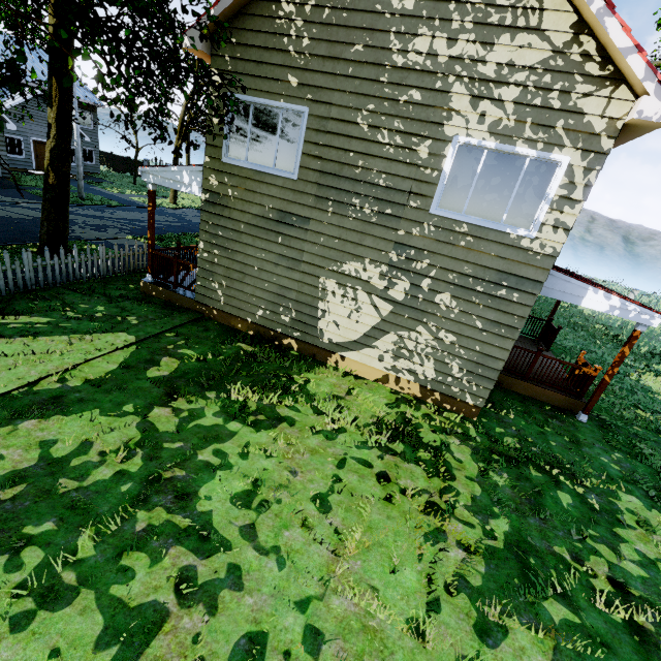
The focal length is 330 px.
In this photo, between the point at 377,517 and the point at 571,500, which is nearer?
the point at 377,517

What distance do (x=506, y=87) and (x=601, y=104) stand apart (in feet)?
4.92

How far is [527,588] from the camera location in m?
4.32

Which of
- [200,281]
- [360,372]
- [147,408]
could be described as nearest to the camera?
[147,408]

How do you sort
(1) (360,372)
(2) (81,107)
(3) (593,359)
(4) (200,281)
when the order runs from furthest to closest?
1. (2) (81,107)
2. (3) (593,359)
3. (4) (200,281)
4. (1) (360,372)

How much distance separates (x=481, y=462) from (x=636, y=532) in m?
2.58

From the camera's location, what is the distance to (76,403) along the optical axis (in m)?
5.46

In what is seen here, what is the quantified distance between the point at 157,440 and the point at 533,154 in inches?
313

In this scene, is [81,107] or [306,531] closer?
[306,531]

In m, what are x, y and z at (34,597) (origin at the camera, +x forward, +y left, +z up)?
(3.15, 2.82, -2.54)

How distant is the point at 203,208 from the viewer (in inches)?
331

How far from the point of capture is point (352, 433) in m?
6.32

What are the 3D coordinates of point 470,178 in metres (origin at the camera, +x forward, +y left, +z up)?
(6.32, -2.68, 2.91)

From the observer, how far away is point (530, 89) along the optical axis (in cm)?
560

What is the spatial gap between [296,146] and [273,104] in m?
0.96

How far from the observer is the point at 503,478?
20.1ft

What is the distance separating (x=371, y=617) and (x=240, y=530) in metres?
1.79

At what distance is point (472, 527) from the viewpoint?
4988 millimetres

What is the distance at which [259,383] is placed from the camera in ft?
22.6

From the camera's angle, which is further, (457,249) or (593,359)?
(593,359)

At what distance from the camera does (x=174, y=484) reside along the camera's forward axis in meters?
4.52

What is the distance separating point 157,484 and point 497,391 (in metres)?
8.55

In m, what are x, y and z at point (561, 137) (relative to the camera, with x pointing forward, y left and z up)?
(5.65, -3.95, 3.29)
